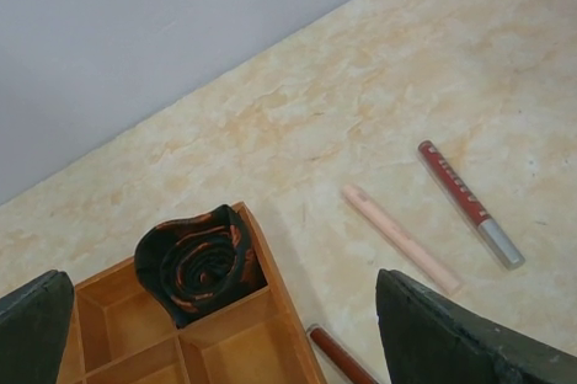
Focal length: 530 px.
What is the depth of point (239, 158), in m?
0.550
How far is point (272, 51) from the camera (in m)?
0.616
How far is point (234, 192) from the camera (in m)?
0.529
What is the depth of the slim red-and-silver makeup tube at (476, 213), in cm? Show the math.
Physical size ≈ 13.2 cm
Endpoints: (421, 142), (518, 267)
Apparent size = √((518 - 421)² + (267 - 142)²) = 158 px
Distance from the camera = focal length × physical size / apparent size = 530 × 13.2 / 158 = 44.3 cm
